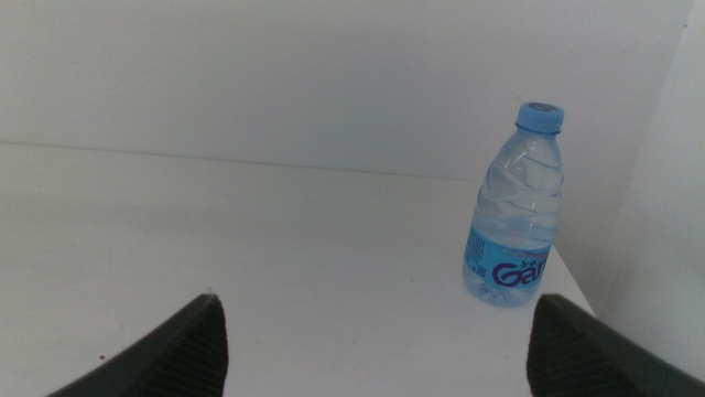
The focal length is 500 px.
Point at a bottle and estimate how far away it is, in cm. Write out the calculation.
Pixel: (514, 215)
Edges: (494, 303), (544, 104)
Size in the image = sqrt((544 - 494)^2 + (303 - 104)^2) = 205 px
True size: about 16.2 cm
Distance from the camera = focal length * true size / size in the image = 500 * 16.2 / 205 = 39.5 cm
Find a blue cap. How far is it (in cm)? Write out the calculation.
Pixel: (540, 119)
Edges: (519, 113), (562, 122)
Size in the image = sqrt((562 - 519)^2 + (122 - 113)^2) = 44 px
True size: about 2.9 cm
Distance from the camera = focal length * true size / size in the image = 500 * 2.9 / 44 = 33.0 cm
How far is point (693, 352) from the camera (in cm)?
46.6
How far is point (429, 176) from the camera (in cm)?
64.1
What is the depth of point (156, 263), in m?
0.433
